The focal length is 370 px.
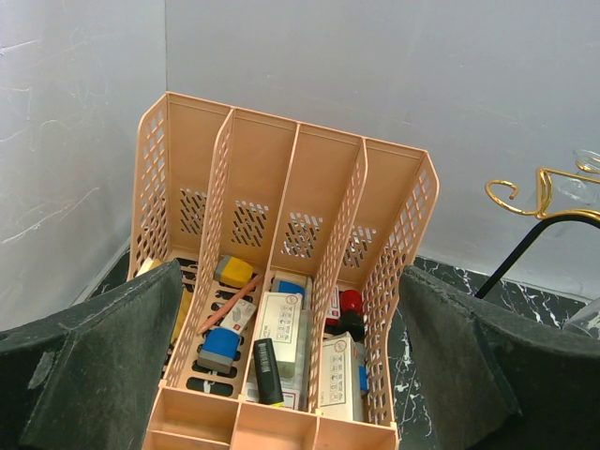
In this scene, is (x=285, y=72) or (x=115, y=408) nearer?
(x=115, y=408)

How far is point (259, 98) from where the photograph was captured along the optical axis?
2.061 feet

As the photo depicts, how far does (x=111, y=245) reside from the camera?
596 mm

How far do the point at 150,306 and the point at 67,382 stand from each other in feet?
0.141

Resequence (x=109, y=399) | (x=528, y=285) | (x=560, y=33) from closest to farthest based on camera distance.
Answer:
(x=109, y=399) < (x=560, y=33) < (x=528, y=285)

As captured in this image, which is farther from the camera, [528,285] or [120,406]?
[528,285]

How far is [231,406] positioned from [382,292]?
0.793 ft

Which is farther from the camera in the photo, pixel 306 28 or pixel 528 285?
pixel 528 285

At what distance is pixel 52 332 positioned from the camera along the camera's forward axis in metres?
0.078

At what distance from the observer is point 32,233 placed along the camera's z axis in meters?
0.426

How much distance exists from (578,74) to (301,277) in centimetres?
50.5

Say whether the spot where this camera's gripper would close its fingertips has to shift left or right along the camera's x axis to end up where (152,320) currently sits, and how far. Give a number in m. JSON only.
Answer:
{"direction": "left", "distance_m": 0.043}

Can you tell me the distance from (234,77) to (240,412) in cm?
50.3

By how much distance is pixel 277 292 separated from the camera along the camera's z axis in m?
0.549

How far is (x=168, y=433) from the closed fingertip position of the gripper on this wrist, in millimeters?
296

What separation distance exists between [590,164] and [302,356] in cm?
44.2

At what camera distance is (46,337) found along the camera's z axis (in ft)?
0.243

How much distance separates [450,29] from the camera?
1.709 feet

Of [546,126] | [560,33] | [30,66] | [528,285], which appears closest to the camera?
[30,66]

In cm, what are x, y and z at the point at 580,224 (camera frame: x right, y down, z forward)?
(52.4, -0.5, 66.1)

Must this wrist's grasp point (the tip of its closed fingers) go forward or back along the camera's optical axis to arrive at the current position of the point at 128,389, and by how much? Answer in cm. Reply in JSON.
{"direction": "back", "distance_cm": 4.7}

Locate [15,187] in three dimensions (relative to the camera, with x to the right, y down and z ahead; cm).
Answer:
(-29.3, -4.3, 38.4)

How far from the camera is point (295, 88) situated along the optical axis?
1.990 feet

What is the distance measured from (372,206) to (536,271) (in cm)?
46.1

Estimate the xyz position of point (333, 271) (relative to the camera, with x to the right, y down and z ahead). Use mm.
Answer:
(50, 54, 455)

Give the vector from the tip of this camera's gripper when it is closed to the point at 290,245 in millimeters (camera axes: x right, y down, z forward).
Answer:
(-2, 8, 416)

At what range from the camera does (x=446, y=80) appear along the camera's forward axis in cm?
56.1
